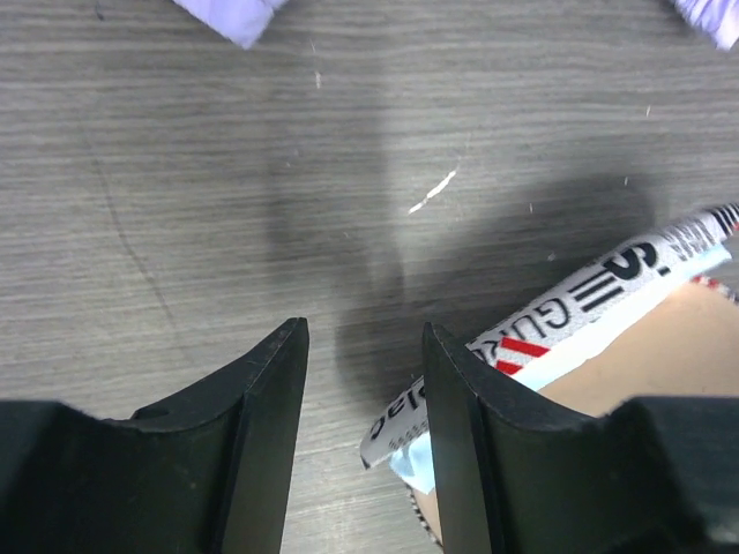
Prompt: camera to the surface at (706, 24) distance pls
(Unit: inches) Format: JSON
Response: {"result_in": 6.0}

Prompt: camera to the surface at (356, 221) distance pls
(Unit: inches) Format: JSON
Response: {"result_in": 6.5}

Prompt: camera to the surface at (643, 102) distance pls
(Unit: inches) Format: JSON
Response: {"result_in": 6.7}

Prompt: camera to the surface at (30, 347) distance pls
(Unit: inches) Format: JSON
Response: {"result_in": 6.1}

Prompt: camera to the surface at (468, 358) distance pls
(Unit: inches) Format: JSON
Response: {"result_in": 4.2}

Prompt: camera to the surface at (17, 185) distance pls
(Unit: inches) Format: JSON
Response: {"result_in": 5.4}

